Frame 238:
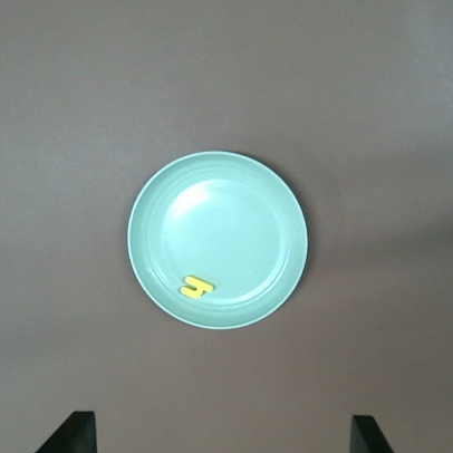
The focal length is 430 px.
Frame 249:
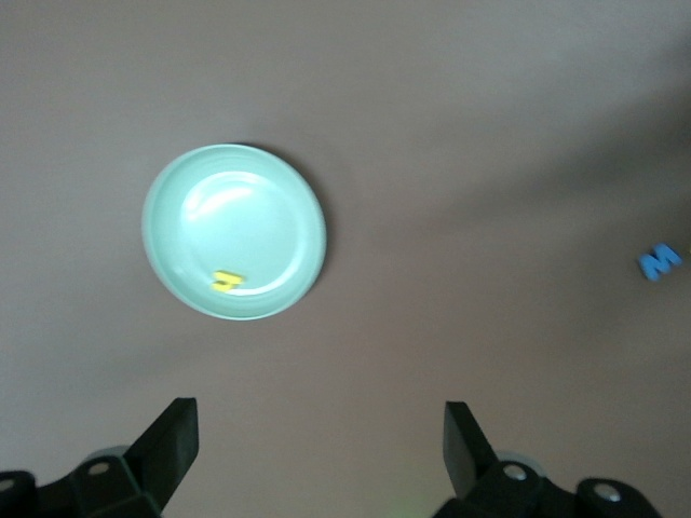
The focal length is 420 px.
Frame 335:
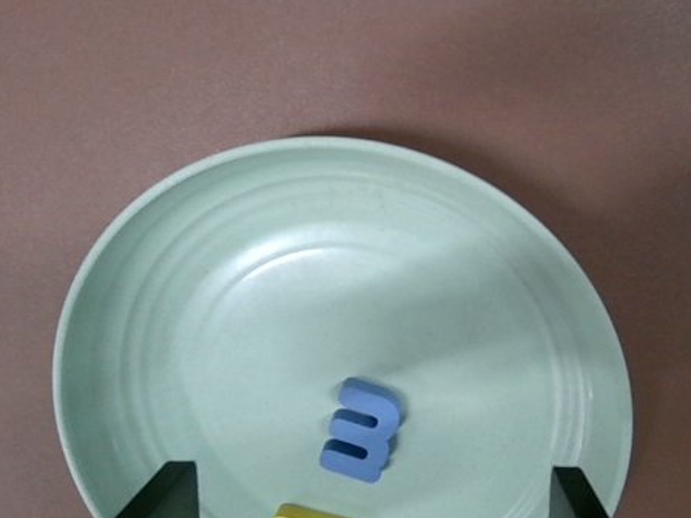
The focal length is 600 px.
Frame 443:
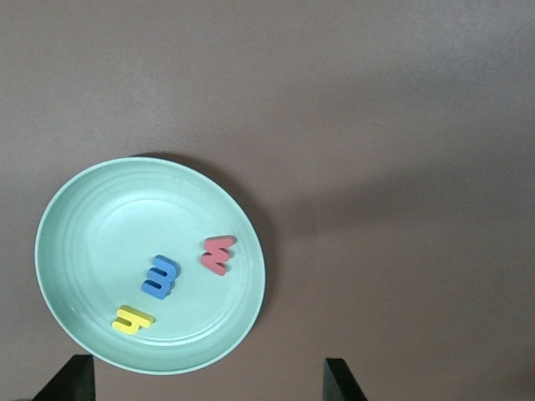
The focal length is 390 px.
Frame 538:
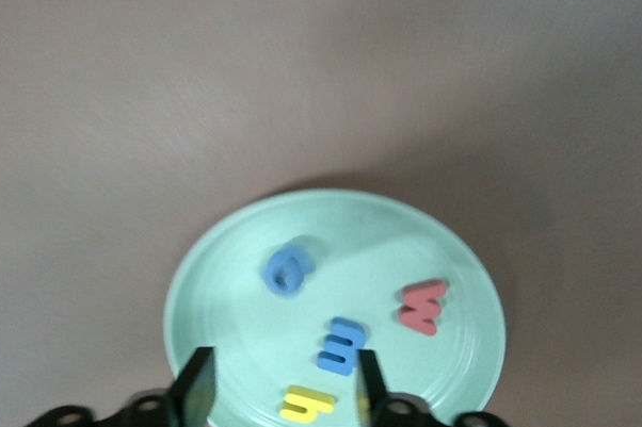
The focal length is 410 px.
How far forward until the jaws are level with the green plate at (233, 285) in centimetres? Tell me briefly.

9.7 centimeters or so.

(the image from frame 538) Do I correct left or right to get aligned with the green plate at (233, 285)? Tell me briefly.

The green plate at (233, 285)? left.

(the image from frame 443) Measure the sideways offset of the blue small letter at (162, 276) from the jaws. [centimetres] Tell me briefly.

Roughly 5.4 centimeters to the left.

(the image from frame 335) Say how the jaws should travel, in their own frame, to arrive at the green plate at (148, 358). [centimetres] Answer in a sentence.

Go 8.9 centimeters to the left, 2.4 centimeters up and 6.1 centimeters forward.

